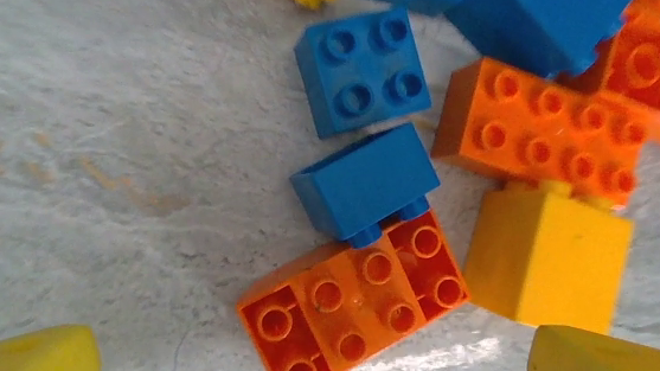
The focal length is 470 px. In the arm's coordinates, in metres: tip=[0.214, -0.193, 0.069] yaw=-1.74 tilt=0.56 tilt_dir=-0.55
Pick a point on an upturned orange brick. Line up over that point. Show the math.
Upturned orange brick: pixel (354, 301)
Going straight down, the gripper lands at: (285, 316)
Error right in the image ≈ 0.021 m
Error up in the image ≈ 0.003 m
Image right, in the arm's axes = (cos(yaw), sin(yaw)) = (cos(-1.74), sin(-1.74)) = (-0.168, -0.986)
Image up, in the arm's axes = (-sin(yaw), cos(yaw)) = (0.986, -0.168)
Move = error right * image right + error up * image up = 0.021 * (-0.168, -0.986) + 0.003 * (0.986, -0.168) = (-0.001, -0.021) m
New position = tip + move = (0.214, -0.193) + (-0.001, -0.021) = (0.213, -0.214) m
Length of the move = sqrt((-0.001)^2 + (-0.021)^2) = 0.021 m
Lined up to begin with (within 0.02 m)? 0.021 >= 0.02, so no
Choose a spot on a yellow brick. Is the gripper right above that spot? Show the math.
Yellow brick: pixel (549, 254)
Going straight down, the gripper lands at: (285, 316)
Error right in the image ≈ 0.074 m
Error up in the image ≈ 0.016 m
Image right, in the arm's axes = (cos(yaw), sin(yaw)) = (cos(-1.74), sin(-1.74)) = (-0.168, -0.986)
Image up, in the arm's axes = (-sin(yaw), cos(yaw)) = (0.986, -0.168)
Move = error right * image right + error up * image up = 0.074 * (-0.168, -0.986) + 0.016 * (0.986, -0.168) = (0.003, -0.076) m
New position = tip + move = (0.214, -0.193) + (0.003, -0.076) = (0.217, -0.269) m
Length of the move = sqrt(0.003^2 + (-0.076)^2) = 0.076 m
Lined up (within 0.02 m)? 0.076 >= 0.02, so no
